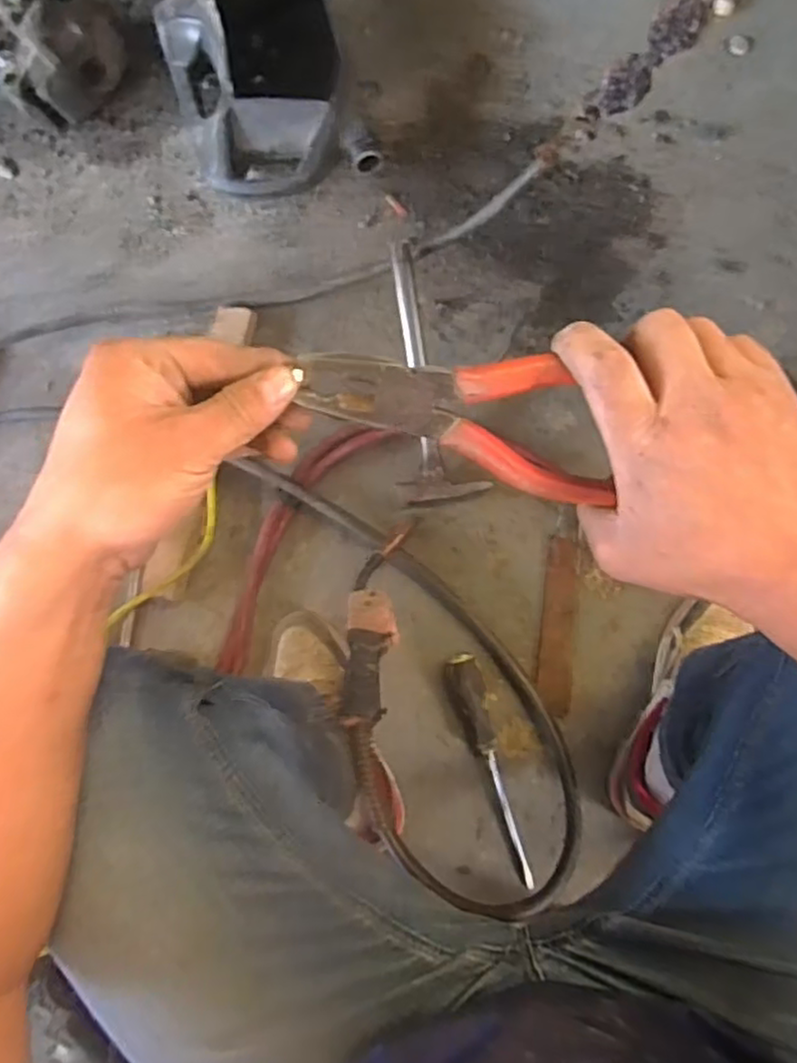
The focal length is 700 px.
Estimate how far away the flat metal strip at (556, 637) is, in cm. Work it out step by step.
Opposite edges: (563, 536), (552, 714)
True span across the line of sight ≈ 20.6 cm
Span in pixels = √((563 − 552)² + (714 − 536)²) = 178 px
Distance from the camera = focal length × true span ÷ span in pixels = 700 × 20.6 ÷ 178 = 81.0 cm
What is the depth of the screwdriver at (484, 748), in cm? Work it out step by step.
Opposite edges: (454, 656), (532, 892)
True span across the line of sight ≈ 28.0 cm
Span in pixels = √((532 − 454)² + (892 − 656)²) = 249 px
Distance from the camera = focal length × true span ÷ span in pixels = 700 × 28.0 ÷ 249 = 78.7 cm
